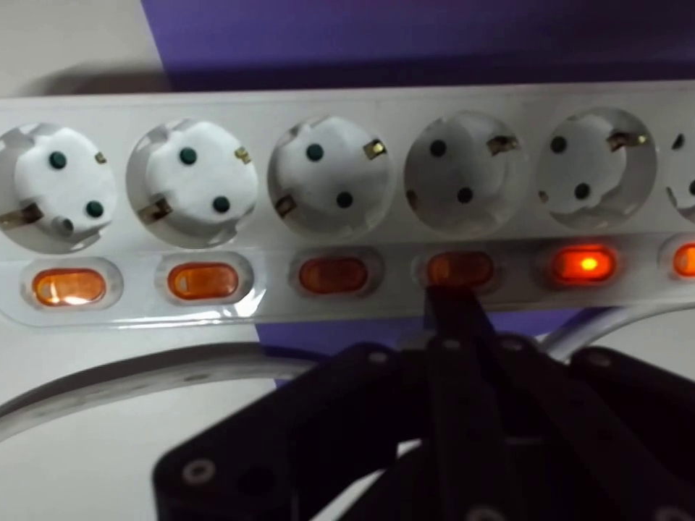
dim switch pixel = [460, 267]
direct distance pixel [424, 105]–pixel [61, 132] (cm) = 11
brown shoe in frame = N
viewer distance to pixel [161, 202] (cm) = 18
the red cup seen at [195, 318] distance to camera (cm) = red cup not visible
